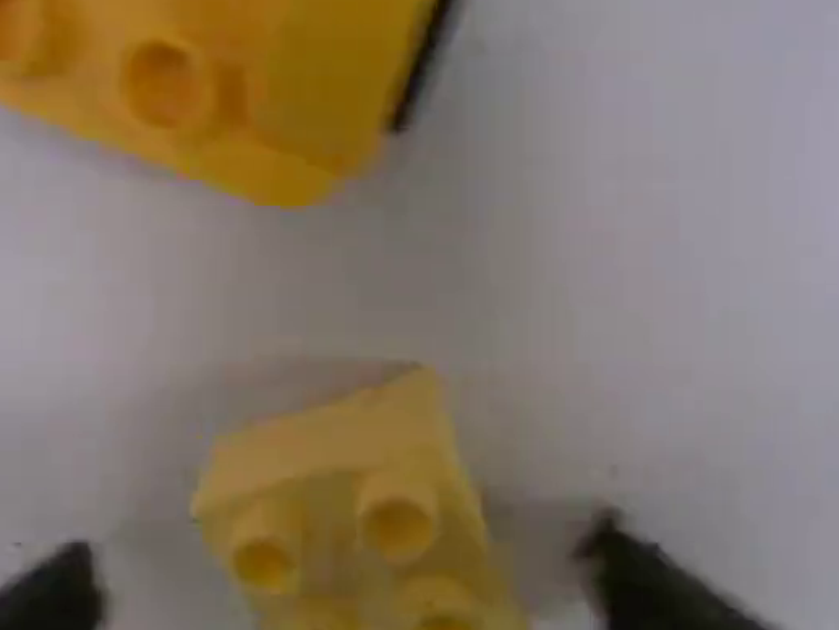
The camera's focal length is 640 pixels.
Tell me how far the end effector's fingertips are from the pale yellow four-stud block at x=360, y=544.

Estimated at 1.0 inches.

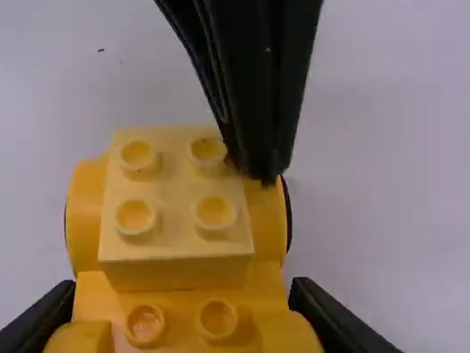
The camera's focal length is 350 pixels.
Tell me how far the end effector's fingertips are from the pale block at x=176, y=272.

Estimated at 1.0 inches.

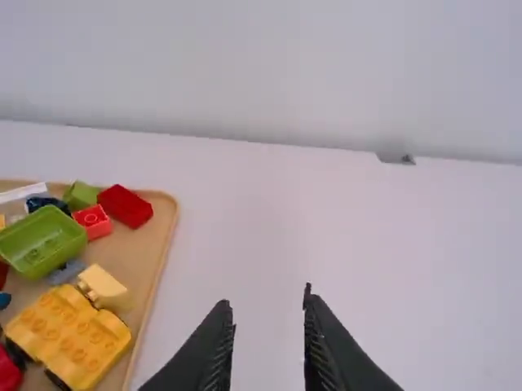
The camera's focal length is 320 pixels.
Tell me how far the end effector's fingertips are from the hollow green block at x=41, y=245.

Estimated at 12.1 inches.

